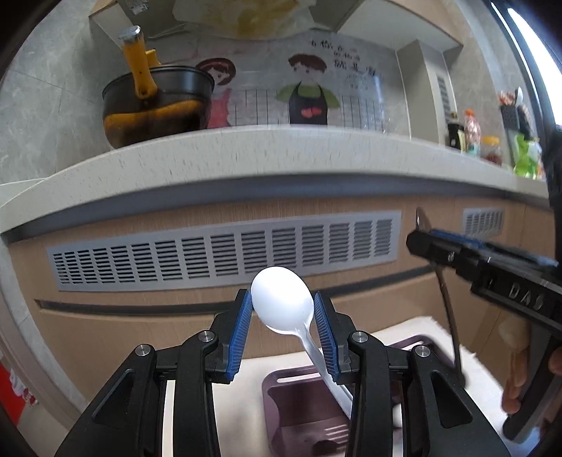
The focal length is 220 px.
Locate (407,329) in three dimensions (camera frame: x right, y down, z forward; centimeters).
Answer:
(23.2, 16.8, 32.3)

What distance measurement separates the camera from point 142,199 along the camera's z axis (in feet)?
0.708

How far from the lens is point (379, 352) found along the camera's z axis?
2.49 inches

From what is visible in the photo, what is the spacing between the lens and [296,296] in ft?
0.380

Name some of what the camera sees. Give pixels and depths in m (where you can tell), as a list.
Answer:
- maroon utensil bin (302,415)
- white plastic spoon (283,302): 0.113 m

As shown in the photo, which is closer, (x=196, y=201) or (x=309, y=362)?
(x=196, y=201)

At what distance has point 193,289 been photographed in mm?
256

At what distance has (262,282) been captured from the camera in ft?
0.390

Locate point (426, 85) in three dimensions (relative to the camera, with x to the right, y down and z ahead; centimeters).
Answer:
(65.1, -68.1, 62.2)

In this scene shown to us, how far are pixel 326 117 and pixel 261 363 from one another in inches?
33.05

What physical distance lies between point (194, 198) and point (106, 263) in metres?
0.159

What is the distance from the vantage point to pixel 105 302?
0.235m

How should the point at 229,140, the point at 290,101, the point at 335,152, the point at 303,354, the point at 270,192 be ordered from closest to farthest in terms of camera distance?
the point at 229,140 → the point at 335,152 → the point at 270,192 → the point at 303,354 → the point at 290,101

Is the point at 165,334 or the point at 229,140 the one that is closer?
the point at 229,140

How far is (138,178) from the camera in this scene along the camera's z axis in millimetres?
188

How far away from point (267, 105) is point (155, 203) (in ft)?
2.195

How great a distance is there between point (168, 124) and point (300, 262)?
1.244 feet

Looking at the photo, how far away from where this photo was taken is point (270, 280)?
0.118 meters
